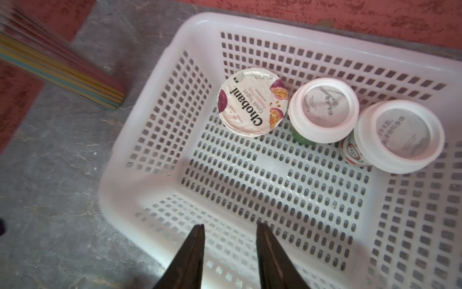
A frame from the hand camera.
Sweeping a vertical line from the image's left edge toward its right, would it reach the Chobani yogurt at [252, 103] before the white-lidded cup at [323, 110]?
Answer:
Yes.
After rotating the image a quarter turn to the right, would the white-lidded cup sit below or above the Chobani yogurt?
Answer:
Below.
